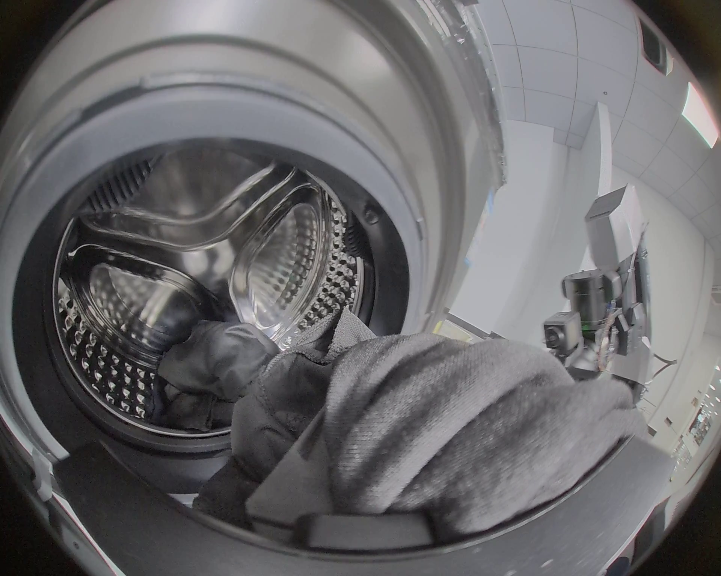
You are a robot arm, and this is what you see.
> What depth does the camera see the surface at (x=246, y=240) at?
~29.8 centimeters
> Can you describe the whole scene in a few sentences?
A front-loading washer or dryer is open, with a shiny perforated metal drum inside. Grey and dark fabric lies partly in the drum and spills out over a dark surface in front of it. To the right are white walls, a tiled ceiling with a bright light, and some mounted equipment with cables.
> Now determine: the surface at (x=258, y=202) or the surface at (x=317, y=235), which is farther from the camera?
The surface at (x=317, y=235)
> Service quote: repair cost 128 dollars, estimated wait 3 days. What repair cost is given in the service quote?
The repair cost is 128 dollars.
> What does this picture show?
It shows a wide-angle view of grey and dark laundry in and in front of the open metal drum of a laundry machine.
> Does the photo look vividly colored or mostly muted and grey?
Mostly muted and grey
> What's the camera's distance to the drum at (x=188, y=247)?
~23.8 centimeters
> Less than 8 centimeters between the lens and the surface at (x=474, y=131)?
No
